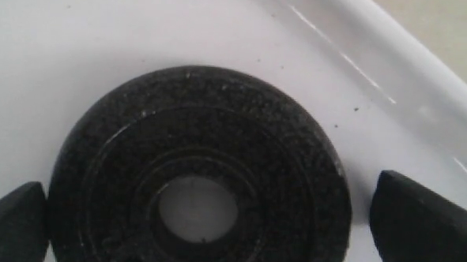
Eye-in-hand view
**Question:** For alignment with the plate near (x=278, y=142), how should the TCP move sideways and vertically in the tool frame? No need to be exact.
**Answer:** Right 18 millimeters, up 22 millimeters.

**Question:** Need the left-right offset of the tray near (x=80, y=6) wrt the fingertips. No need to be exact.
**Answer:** Left 43 millimeters.

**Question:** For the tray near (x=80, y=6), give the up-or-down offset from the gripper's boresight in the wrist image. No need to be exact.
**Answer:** Up 58 millimeters.

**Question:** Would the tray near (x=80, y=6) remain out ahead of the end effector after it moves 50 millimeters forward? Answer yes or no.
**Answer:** No.

